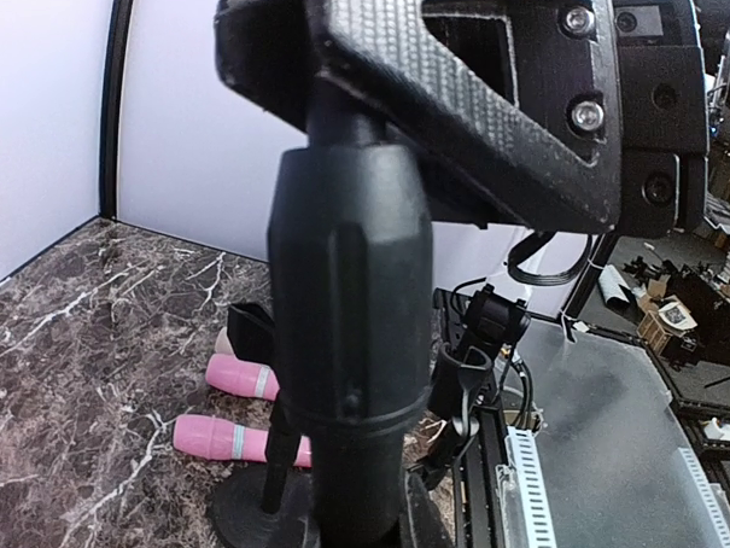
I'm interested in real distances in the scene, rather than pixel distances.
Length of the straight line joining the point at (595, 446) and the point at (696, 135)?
59.8cm
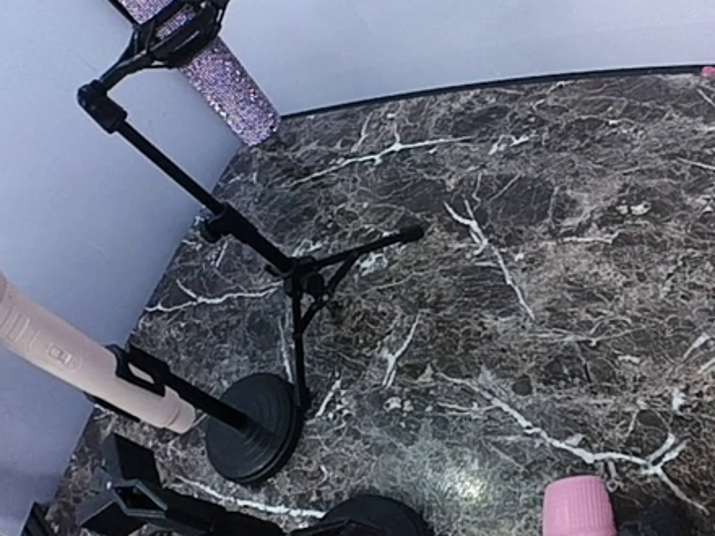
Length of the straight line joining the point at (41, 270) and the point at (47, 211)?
8.4cm
